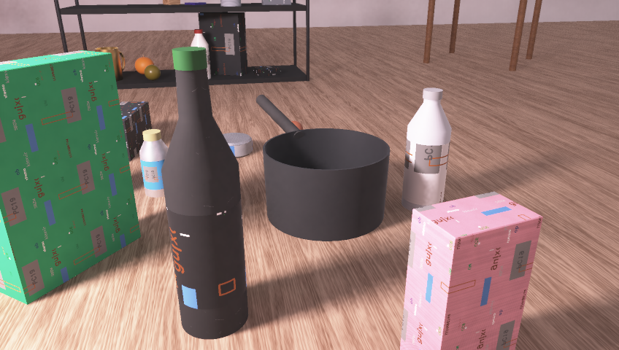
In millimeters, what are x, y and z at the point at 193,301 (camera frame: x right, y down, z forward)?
(-121, 132, 491)

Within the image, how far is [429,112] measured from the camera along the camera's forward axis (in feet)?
2.400

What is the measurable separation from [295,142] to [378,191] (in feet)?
0.636

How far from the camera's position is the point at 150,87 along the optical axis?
1.696m

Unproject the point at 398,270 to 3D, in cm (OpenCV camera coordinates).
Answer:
(11.9, 12.7, 62.8)

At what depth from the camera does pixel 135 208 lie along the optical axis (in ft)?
2.262

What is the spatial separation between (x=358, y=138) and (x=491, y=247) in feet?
1.465

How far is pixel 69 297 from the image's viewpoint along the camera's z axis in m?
0.576

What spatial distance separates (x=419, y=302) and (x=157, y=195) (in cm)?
55.5

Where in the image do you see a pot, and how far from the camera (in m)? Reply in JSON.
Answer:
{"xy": [323, 191], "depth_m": 0.664}

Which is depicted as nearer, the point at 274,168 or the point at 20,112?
the point at 20,112

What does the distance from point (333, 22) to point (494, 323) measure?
3725 mm

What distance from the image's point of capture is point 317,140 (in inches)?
33.05

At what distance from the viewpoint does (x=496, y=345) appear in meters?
0.449

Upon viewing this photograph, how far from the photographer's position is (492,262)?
40.3 cm

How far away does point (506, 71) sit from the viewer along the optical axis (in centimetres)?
197.6

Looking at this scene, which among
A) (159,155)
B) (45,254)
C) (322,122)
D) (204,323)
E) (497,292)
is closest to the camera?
(497,292)

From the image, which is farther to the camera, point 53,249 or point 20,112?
point 53,249
